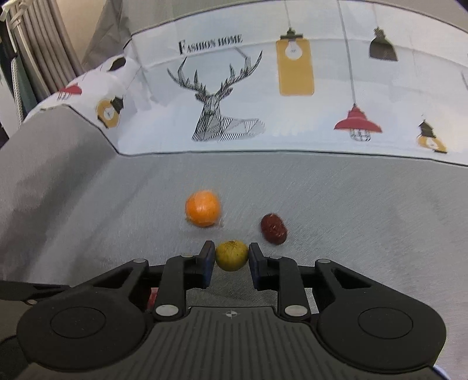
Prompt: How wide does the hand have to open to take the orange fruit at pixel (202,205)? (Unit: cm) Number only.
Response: 3.8

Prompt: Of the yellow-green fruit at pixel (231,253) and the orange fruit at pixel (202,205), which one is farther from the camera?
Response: orange fruit

